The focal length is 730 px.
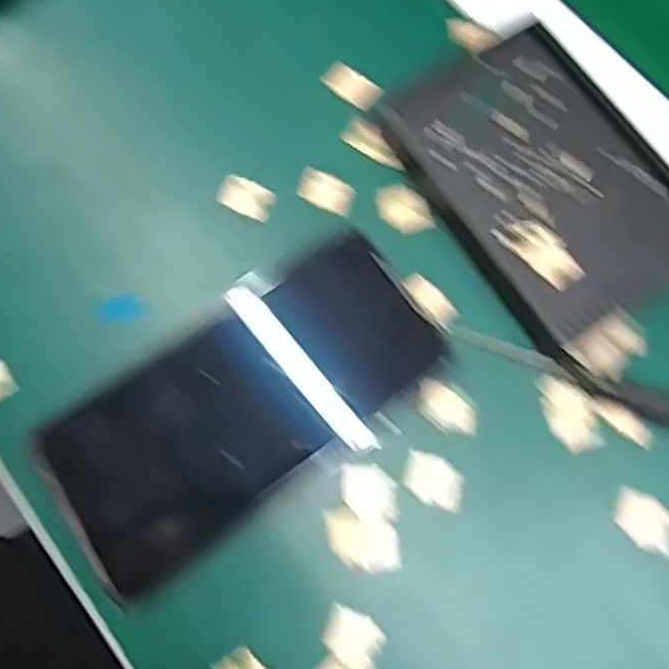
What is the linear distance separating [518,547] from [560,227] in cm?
13.3

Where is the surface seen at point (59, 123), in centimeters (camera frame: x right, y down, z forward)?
(-15.5, -11.9, 39.0)

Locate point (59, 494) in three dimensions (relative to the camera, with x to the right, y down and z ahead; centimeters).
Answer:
(-10.9, 6.3, 29.1)

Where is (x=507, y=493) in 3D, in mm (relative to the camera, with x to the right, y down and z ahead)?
(69, 63, 311)

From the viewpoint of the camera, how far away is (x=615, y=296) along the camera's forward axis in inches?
12.70

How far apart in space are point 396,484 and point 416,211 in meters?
0.12

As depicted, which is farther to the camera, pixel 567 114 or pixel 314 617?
pixel 567 114

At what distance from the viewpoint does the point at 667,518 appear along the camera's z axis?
1.021 ft

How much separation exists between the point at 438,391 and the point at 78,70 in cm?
25.7

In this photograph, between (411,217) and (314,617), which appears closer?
(314,617)

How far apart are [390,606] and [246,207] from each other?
175 millimetres

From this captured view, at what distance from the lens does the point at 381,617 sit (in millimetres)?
297

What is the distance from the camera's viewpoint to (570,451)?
1.034 ft

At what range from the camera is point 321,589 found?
29.6 cm

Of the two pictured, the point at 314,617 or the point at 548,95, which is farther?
the point at 548,95

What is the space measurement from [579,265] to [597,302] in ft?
0.06

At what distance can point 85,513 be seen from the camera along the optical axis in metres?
0.29

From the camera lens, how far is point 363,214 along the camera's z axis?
328 millimetres

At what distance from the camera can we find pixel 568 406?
318mm

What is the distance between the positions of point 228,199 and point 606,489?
201mm

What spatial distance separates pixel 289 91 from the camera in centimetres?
43.5
